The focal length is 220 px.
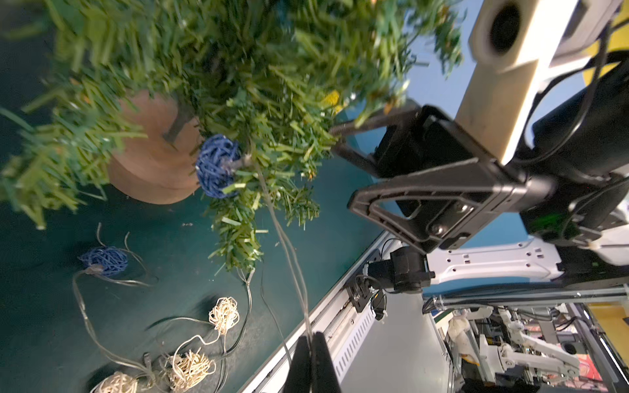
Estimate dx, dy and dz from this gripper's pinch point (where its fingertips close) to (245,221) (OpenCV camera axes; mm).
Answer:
(-40, -45, 39)

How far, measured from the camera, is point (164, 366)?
219mm

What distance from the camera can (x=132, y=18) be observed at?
101mm

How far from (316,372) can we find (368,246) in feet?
1.766

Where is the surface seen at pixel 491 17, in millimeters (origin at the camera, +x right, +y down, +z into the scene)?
(91, -91, 111)

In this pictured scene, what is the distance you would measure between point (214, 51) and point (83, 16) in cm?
6.1

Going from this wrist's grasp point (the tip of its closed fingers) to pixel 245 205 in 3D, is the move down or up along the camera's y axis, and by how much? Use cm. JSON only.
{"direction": "up", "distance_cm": 5.3}

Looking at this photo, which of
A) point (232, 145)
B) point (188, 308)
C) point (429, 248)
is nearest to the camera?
point (232, 145)

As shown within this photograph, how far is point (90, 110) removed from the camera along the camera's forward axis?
0.329ft

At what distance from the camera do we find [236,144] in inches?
5.24

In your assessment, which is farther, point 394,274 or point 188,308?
point 394,274

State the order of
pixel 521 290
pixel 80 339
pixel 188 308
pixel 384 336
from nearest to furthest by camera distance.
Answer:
pixel 80 339, pixel 188 308, pixel 384 336, pixel 521 290

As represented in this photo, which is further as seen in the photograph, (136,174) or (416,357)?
(416,357)

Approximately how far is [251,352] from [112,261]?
0.618 ft

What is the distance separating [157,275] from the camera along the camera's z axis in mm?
234

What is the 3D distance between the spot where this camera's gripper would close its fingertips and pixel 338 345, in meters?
0.358

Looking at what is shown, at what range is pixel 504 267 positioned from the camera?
1.288 feet

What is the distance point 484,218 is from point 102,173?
215 mm

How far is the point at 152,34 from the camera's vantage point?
109 millimetres

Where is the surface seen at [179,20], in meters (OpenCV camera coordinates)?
(-0.069, -0.094, 0.115)

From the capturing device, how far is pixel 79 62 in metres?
0.094

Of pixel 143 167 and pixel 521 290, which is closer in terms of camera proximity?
pixel 143 167

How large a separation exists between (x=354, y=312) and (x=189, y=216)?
0.362 m

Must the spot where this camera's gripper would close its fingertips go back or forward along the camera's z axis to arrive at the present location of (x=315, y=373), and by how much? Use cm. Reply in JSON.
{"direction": "back", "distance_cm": 2.6}

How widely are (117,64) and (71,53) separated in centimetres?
1.5

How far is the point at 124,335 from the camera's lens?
204 mm

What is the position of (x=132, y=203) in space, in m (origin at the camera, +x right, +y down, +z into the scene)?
(-0.189, -0.008, 0.233)
